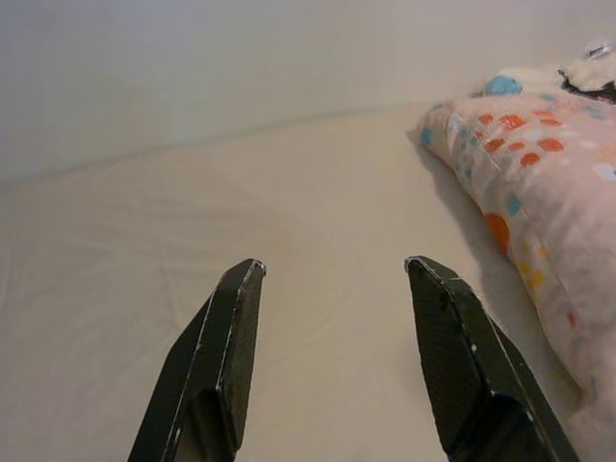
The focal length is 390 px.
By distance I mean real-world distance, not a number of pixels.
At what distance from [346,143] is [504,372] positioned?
0.765 metres

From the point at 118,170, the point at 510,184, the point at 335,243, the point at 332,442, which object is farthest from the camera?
the point at 118,170

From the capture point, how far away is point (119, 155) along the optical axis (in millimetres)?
821

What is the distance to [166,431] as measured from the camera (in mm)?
61

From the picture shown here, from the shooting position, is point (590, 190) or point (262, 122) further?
point (262, 122)

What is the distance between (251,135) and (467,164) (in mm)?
452

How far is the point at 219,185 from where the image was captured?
748 mm

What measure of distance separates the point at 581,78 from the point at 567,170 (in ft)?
2.350

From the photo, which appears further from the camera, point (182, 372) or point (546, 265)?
point (546, 265)

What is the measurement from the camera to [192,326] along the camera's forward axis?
80 mm

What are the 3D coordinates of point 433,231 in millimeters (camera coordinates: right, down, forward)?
(187, 2, 608)

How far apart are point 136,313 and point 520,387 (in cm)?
56.4

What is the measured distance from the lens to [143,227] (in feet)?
2.233

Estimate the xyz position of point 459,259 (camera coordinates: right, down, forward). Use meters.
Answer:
(0.210, 0.042, 0.561)

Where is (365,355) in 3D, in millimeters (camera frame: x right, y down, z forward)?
(64, 151, 472)

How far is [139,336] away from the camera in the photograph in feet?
1.711

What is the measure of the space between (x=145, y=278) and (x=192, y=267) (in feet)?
0.233

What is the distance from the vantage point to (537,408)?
6.5 centimetres

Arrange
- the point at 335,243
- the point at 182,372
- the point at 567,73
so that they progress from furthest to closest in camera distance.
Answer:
the point at 567,73 > the point at 335,243 > the point at 182,372

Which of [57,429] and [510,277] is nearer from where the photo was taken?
[57,429]

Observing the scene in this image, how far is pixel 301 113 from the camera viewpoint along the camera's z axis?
0.885 metres

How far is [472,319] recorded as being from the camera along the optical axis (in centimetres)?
7.9

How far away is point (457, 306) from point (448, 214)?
1.912 feet
